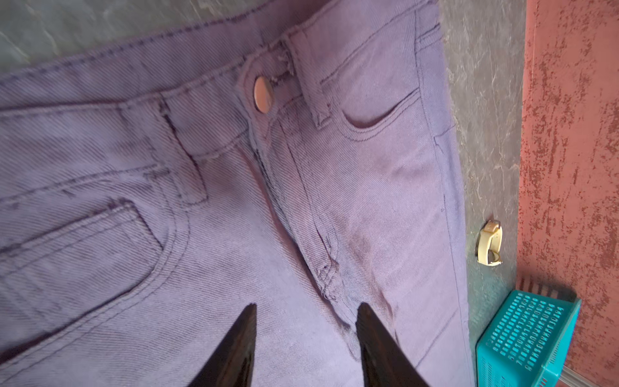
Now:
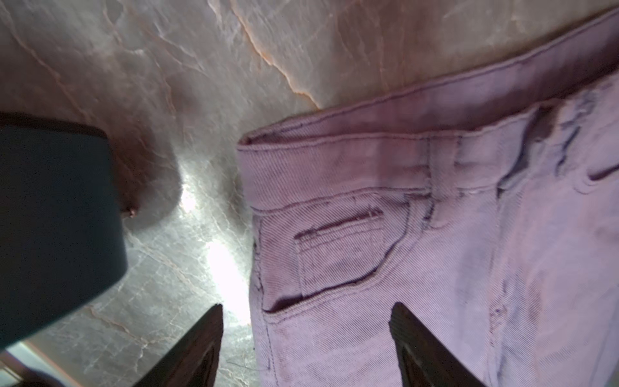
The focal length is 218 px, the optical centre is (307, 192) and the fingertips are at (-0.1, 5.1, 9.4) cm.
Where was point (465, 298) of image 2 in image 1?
[277, 267]
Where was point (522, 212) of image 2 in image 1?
[296, 168]
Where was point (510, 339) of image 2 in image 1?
[352, 289]
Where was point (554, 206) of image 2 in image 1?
[335, 157]
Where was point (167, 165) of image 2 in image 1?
out of view
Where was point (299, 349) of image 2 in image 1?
out of view
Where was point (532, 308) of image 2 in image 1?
[358, 253]
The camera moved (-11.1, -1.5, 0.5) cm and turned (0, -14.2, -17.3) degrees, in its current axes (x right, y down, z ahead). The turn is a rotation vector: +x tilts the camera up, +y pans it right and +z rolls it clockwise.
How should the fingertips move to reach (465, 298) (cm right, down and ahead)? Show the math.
Match in image 1: (277, 267)
Lens distortion: small
Corrected for the turn = (277, 267) rotated by (0, 14.2, 17.3) degrees = (310, 262)
Parallax in x = 310 - 465 = -155 px
Pixels from centre = 310 - 307 = 3 px
Depth = (focal length * move right - pixels from centre * move ahead) / parallax = (218 * (-11.1) - 3 * 0.5) / (-155) = (-2419.8 - 1.5) / (-155) = -2421.3 / (-155) = 15.6 cm
Right of the camera ~ 11.4 cm
Down from the camera ~ 7.1 cm
Offset = (right, down, depth) - fingertips = (11.4, 7.1, 15.6) - (-0.1, 5.1, 9.4) = (11.5, 2.0, 6.2) cm
Is that point where the fingertips would close? no
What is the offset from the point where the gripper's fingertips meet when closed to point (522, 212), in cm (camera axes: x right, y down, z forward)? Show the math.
Match in image 1: (296, 168)
Lens distortion: small
Corrected for the turn = (296, 168) rotated by (0, 14.2, 17.3) degrees = (358, 173)
Parallax in x = 358 - 522 = -164 px
Pixels from centre = 358 - 307 = 51 px
Depth = (focal length * move right - pixels from centre * move ahead) / parallax = (218 * (-11.1) - 51 * 0.5) / (-164) = (-2419.8 - 25.5) / (-164) = -2445.3 / (-164) = 14.9 cm
Right of the camera = (x - centre x) * depth / focal length = (522 - 307) * 14.9 / 218 = 14.7 cm
Down from the camera = (y - centre y) * depth / focal length = (212 - 192) * 14.9 / 218 = 1.4 cm
Offset = (right, down, depth) - fingertips = (14.7, 1.4, 14.9) - (-0.1, 5.1, 9.4) = (14.8, -3.7, 5.5) cm
Is that point where the fingertips would close? no
